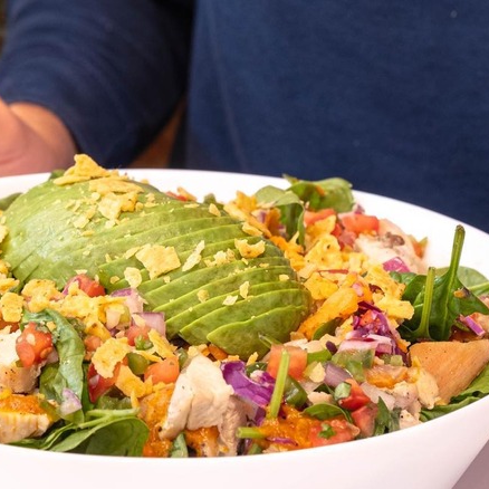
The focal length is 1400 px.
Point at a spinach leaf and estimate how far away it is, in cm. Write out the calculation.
Position in the image: (438, 298)
Opposite edges: (418, 339), (463, 228)
Size in pixels = √((463 - 418)² + (339 - 228)²) = 120 px
True size ≈ 4.3 cm
Distance = focal length × true size / size in pixels = 1400 × 4.3 / 120 = 50.2 cm
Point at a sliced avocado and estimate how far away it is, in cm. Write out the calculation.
Position in the image: (102, 247)
Opposite edges: (17, 274), (229, 218)
Size in pixels = √((229 - 17)² + (274 - 218)²) = 219 px
True size ≈ 7.9 cm
Distance = focal length × true size / size in pixels = 1400 × 7.9 / 219 = 50.5 cm
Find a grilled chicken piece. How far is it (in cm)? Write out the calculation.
Position in the image: (197, 399)
Opposite edges: (170, 439), (217, 366)
Size in pixels = √((217 - 170)² + (439 - 366)²) = 87 px
True size ≈ 2.6 cm
Distance = focal length × true size / size in pixels = 1400 × 2.6 / 87 = 41.8 cm
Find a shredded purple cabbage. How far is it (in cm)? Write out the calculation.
Position in the image: (248, 384)
Opposite edges: (220, 365), (270, 399)
Size in pixels = √((270 - 220)² + (399 - 365)²) = 60 px
True size ≈ 1.9 cm
Distance = focal length × true size / size in pixels = 1400 × 1.9 / 60 = 44.3 cm
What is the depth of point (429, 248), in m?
0.586
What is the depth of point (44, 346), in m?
0.457
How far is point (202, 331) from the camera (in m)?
0.475
